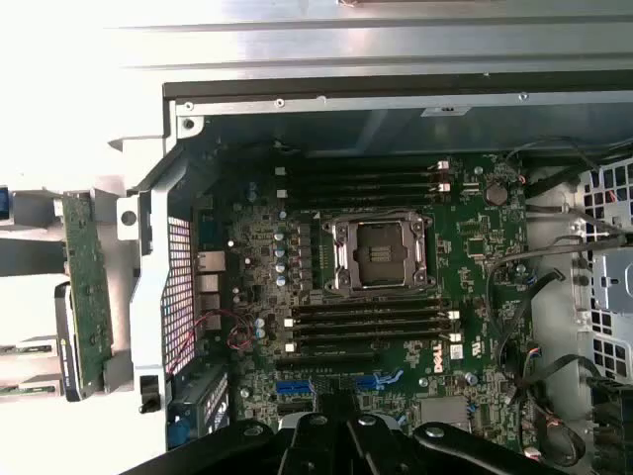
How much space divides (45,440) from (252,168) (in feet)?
1.066

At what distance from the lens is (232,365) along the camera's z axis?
1.166 ft

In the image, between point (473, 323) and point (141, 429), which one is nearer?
point (141, 429)

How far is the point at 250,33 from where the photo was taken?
38.7 centimetres

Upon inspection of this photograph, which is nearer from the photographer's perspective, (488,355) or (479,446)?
(479,446)

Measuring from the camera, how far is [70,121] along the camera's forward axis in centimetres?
38.0

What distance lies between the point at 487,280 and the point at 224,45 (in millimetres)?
341

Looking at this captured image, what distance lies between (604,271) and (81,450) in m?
0.480

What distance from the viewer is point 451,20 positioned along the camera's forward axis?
0.393 meters

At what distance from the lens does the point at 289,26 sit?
0.388m

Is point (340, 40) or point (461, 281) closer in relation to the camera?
point (461, 281)

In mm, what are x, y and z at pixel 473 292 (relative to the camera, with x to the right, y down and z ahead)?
(148, 47, 364)

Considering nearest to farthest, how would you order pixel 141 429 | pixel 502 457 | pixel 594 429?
pixel 502 457 → pixel 141 429 → pixel 594 429

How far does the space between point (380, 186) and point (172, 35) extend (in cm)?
25.6

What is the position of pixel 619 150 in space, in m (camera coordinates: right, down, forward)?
(0.268, -0.080, 0.340)

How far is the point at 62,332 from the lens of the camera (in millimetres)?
291

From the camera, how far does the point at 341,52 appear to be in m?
0.388

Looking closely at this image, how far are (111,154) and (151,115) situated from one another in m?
0.203

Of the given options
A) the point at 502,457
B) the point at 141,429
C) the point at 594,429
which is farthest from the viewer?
the point at 594,429

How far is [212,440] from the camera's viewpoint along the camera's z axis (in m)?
0.093

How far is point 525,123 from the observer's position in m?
0.281

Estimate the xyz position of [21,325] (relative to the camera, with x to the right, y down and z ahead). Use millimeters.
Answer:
(-276, 78, 361)

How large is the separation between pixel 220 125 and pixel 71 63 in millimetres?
258
